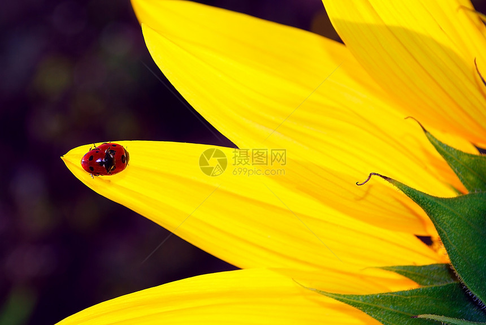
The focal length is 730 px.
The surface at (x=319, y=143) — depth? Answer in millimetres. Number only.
107
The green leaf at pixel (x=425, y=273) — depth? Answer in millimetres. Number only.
98
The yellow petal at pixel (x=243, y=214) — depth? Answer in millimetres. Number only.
104
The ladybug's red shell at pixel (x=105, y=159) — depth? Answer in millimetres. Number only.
119
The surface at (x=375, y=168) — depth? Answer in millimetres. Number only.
106
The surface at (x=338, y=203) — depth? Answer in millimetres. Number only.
104
